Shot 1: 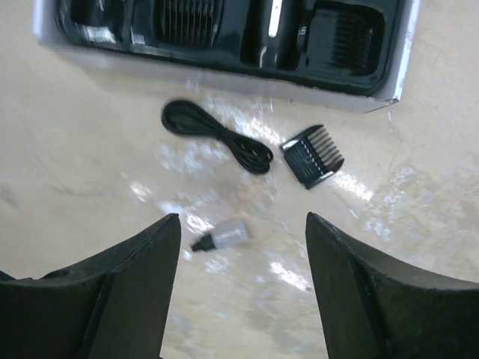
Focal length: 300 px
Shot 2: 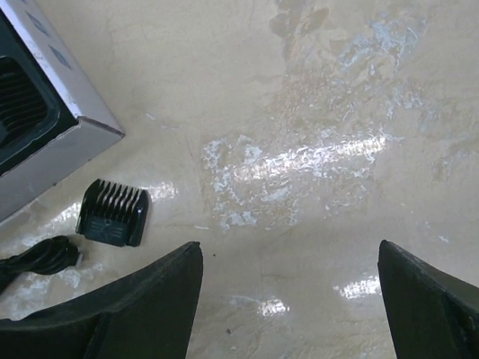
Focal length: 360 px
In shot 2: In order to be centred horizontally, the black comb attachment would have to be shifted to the right.
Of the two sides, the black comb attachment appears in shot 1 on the right.
